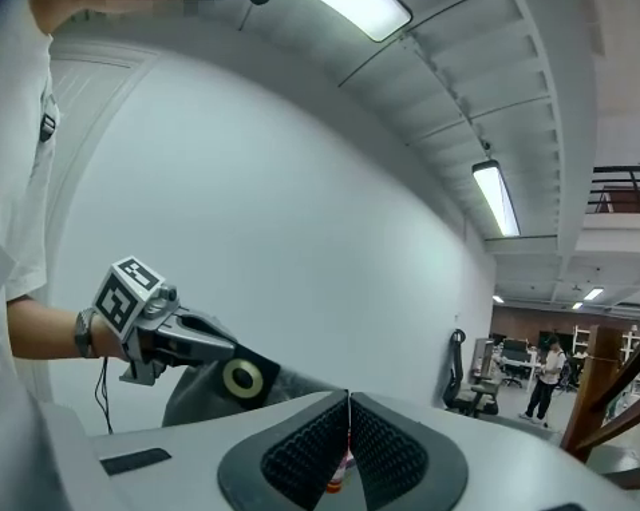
Is the gap between the camera and point <391, 226> smaller than 210cm?
A) No
B) Yes
Answer: B
does point <403, 372> exceed 200cm in distance from the camera
A) Yes
B) No
Answer: B
How far off is point <359, 119> from whoever took this picture?
A) 61cm
B) 29cm
C) 14cm
D) 125cm
Answer: D
Which of point <248, 171> or point <510, 419> is the shorter distance from the camera?
A) point <248, 171>
B) point <510, 419>
Answer: A
How far back from the lens is point <334, 328>?
A) 154cm
B) 103cm
Answer: B
Any idea how far point <170, 347> is from point <334, 328>?
A) 89cm
B) 128cm
Answer: A
Find the distance between point <170, 347> and the camera.
A) 22cm
B) 10cm
C) 5cm
D) 2cm
Answer: A
